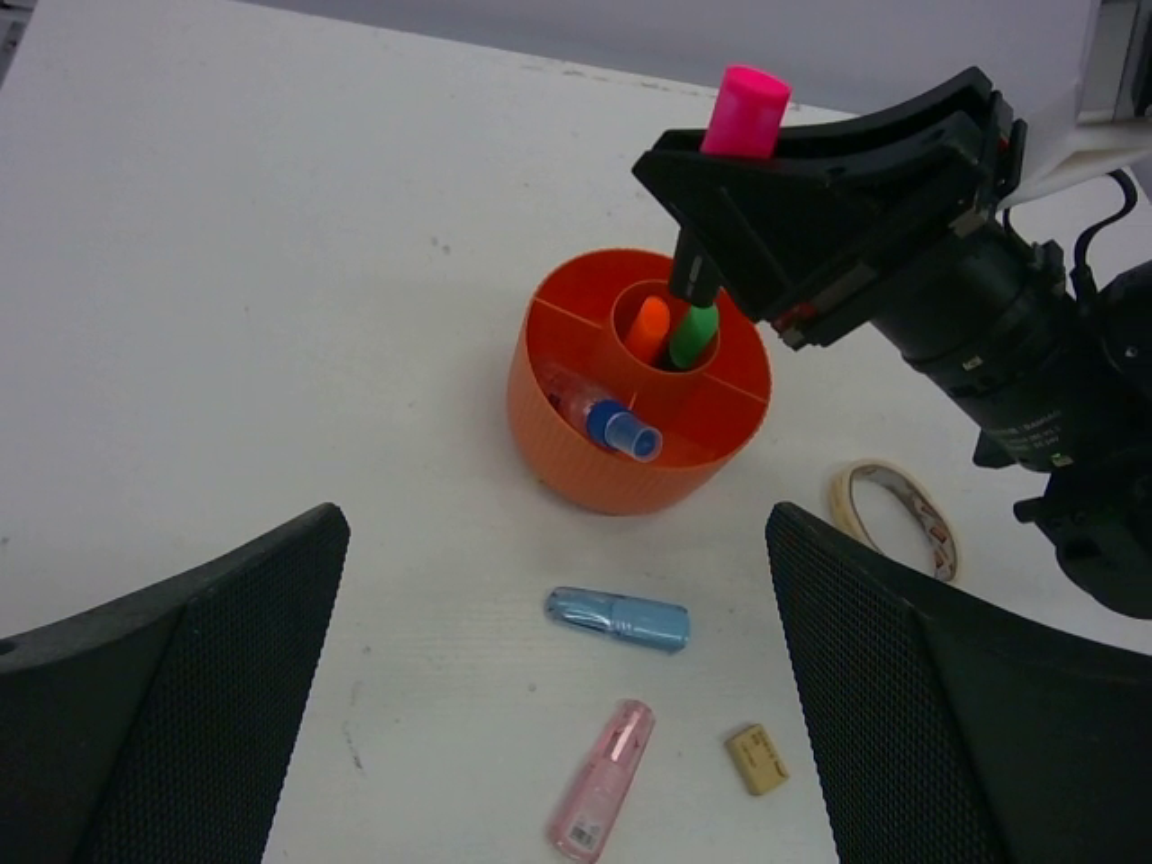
[request] What's the distance to the pink capsule located at x=602, y=780 from the camera position? A rough figure will do.
[reply] roughly 0.37 m
[request] Which lies at a shorter distance from the camera: the green highlighter located at x=695, y=332 or the pink highlighter located at x=744, y=108?
[reply] the pink highlighter
[request] How much does the blue capsule located at x=618, y=620 measure along its longest side? A rough figure will do.
[reply] roughly 0.09 m
[request] I'd like the distance from the camera to the orange highlighter located at x=648, y=328. A rough figure will do.
[reply] roughly 0.36 m
[request] Can you tell how far the orange organiser is from the camera? A rough figure will do.
[reply] roughly 0.36 m
